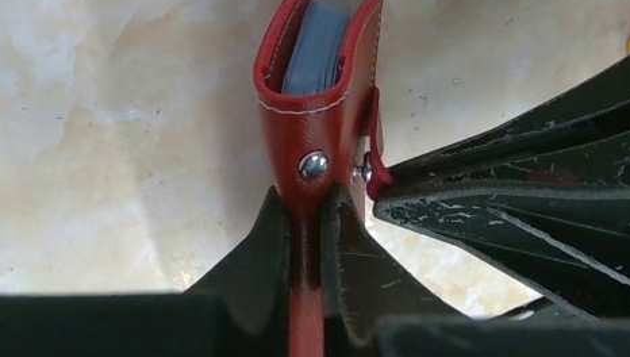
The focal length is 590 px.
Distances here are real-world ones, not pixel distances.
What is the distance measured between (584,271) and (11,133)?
16.8 cm

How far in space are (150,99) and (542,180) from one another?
0.112 meters

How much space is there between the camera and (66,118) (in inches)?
6.61

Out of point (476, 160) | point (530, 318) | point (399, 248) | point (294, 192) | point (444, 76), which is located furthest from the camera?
point (399, 248)

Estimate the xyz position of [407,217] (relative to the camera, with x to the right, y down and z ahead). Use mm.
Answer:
(28, 11, 178)

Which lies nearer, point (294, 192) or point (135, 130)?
point (294, 192)

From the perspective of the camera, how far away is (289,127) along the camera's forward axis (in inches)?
4.56

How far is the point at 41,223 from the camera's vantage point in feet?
0.595

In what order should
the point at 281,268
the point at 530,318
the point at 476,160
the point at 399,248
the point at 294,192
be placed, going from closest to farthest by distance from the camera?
the point at 530,318 < the point at 281,268 < the point at 294,192 < the point at 476,160 < the point at 399,248

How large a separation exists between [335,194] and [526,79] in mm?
132

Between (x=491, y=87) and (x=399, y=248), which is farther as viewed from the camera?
(x=399, y=248)

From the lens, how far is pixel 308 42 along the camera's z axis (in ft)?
0.463

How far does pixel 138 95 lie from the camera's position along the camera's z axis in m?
0.172

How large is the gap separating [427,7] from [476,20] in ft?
0.072

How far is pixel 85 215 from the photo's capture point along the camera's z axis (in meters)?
0.185

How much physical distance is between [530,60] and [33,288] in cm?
19.4

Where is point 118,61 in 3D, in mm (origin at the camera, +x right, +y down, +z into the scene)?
(-57, -34, 165)

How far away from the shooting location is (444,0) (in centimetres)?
19.4

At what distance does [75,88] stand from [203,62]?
37mm

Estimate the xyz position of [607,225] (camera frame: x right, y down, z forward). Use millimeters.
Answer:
(77, 12, 154)

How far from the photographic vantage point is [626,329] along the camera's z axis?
35mm

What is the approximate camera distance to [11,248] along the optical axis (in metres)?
0.182

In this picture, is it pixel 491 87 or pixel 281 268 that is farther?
pixel 491 87
